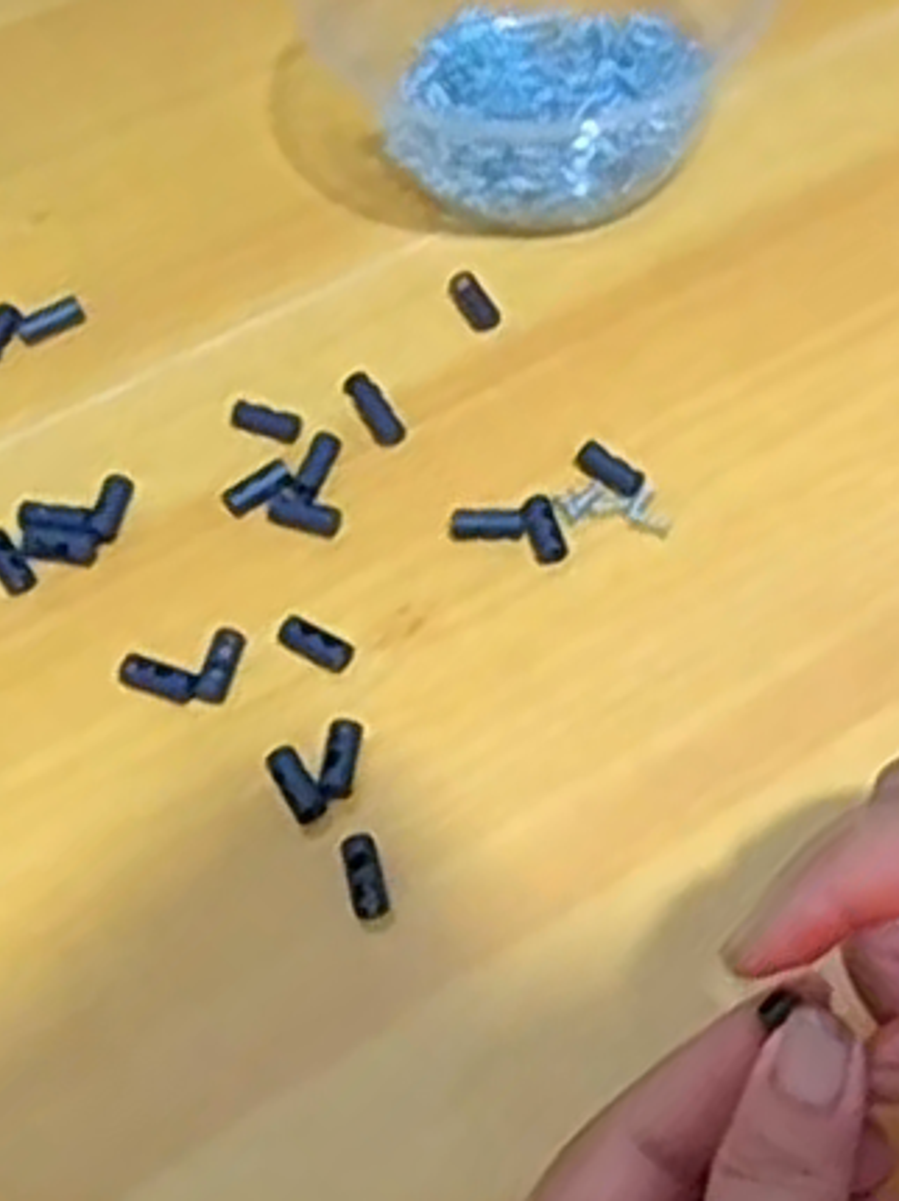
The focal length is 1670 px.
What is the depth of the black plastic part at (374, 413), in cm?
45.5
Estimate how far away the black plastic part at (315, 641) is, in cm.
41.2
